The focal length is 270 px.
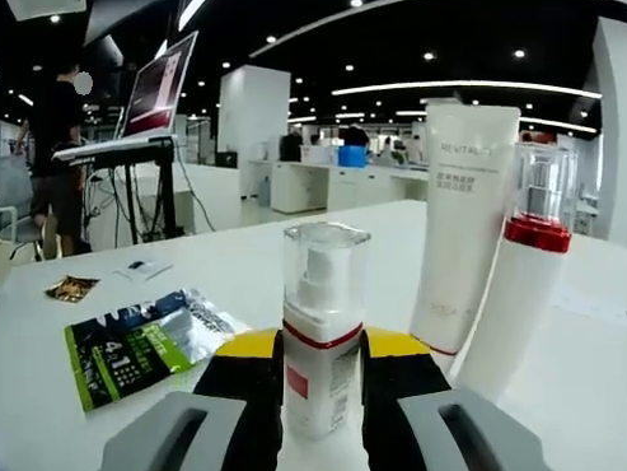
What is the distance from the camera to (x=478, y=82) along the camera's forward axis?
11.672 feet

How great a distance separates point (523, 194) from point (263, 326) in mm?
220

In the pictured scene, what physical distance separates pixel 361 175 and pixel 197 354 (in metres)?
2.714

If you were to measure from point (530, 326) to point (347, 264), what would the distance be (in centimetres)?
10.4

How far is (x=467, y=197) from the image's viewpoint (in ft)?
0.422

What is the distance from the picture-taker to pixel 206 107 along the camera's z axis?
491.6 cm

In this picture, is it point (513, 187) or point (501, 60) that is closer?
point (513, 187)

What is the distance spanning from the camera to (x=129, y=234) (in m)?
1.449

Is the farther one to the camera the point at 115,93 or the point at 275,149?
the point at 275,149

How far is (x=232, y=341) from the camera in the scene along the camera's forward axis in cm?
9.5

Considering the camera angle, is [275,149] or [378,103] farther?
[378,103]

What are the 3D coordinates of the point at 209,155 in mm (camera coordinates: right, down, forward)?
(-2122, -1577, 4991)

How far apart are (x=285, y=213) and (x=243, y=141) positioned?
1.506 m

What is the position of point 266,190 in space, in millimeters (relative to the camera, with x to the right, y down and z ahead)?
(-761, -723, 4255)

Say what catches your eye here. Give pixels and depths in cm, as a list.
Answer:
- tall white tube (461, 238): 13.3 cm
- red collar (538, 233): 9.1 cm
- small white pump bottle (321, 346): 10.0 cm

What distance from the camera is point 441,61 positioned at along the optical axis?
11.024 feet

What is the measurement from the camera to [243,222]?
3278mm

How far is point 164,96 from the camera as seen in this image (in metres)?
0.465
